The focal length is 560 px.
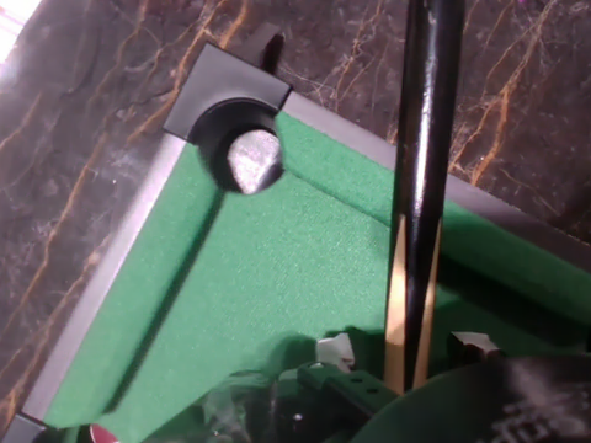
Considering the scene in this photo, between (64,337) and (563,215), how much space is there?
0.780 feet

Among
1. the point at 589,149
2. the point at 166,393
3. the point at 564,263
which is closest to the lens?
the point at 564,263

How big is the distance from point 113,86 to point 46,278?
105 millimetres

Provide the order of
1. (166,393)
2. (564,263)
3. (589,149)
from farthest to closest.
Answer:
1. (589,149)
2. (166,393)
3. (564,263)

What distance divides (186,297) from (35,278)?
107mm

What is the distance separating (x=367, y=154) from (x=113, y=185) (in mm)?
145

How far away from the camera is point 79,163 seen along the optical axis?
29.2 cm

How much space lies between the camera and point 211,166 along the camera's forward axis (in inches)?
8.95

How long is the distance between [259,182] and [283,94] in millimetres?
60

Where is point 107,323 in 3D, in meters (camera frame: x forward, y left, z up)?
(0.217, 0.072, -0.039)

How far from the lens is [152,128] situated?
0.291m

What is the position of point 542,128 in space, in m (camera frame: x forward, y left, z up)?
(0.282, -0.125, 0.047)

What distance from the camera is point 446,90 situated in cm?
17.7

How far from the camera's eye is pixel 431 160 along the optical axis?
7.01 inches

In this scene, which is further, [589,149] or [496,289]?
[589,149]

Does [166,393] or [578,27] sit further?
[578,27]

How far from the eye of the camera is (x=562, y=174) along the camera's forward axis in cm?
28.1

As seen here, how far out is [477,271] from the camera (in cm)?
21.9

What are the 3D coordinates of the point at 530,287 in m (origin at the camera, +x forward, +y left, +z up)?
(0.213, -0.090, -0.025)

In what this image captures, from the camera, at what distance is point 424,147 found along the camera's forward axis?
0.583 ft

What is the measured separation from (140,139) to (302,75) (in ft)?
0.295

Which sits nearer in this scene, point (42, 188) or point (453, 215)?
point (453, 215)

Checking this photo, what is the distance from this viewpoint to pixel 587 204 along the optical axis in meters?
0.280
